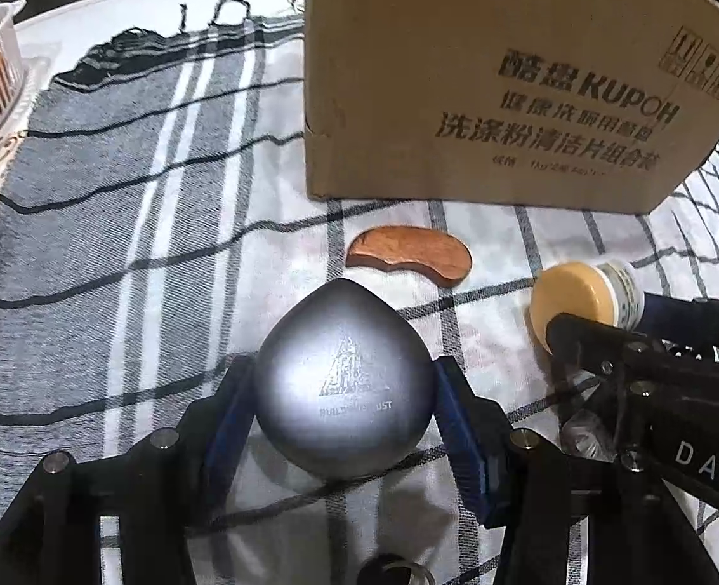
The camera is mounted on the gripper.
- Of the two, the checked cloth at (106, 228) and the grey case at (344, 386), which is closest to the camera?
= grey case
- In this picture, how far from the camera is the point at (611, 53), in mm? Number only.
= 102
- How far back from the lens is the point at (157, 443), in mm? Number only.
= 71
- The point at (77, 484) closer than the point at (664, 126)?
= yes
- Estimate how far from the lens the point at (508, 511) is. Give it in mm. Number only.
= 65
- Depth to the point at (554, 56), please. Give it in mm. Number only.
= 108
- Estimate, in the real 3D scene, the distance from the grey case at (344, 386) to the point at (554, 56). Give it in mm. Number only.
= 131
